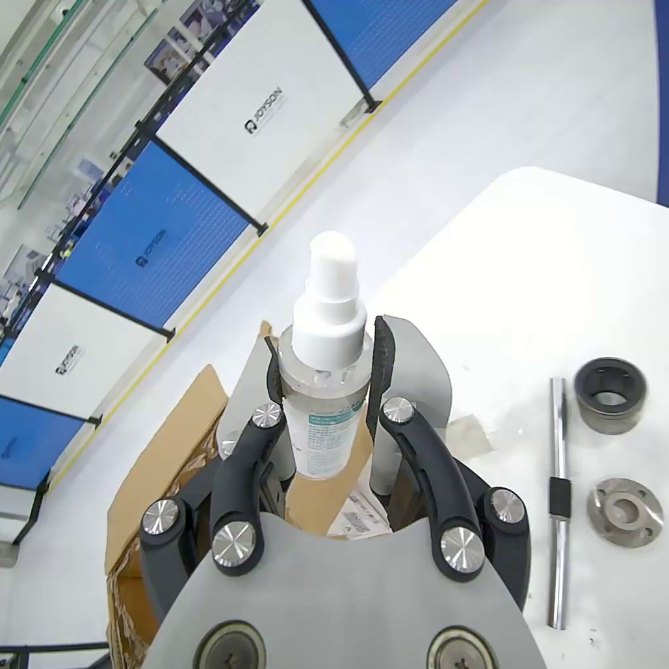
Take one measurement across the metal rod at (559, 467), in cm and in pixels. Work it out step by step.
True size ~ 22.1 cm
Opposite edges: (558, 628), (561, 378)
Size in pixels = sqrt((561 - 558)**2 + (628 - 378)**2) = 250 px
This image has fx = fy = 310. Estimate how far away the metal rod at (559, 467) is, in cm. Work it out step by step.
Distance = focal length * true size / size in pixels = 310 * 22.1 / 250 = 27.4 cm
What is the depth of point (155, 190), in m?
2.382
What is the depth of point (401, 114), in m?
2.295
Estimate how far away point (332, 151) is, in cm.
266.9
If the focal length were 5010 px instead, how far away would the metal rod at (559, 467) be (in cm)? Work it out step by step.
Distance = focal length * true size / size in pixels = 5010 * 22.1 / 250 = 442.9 cm
